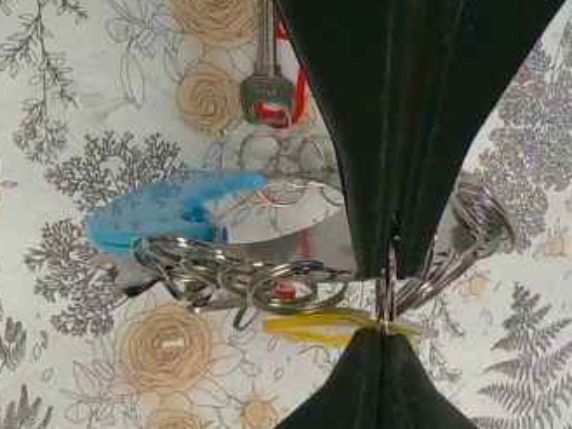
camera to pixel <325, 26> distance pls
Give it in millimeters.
90 millimeters

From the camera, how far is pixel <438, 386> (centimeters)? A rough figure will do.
35 centimeters

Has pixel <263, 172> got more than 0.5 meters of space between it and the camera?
nope

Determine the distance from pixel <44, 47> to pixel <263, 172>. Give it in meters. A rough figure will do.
0.09 meters

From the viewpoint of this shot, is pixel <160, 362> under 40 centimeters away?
yep

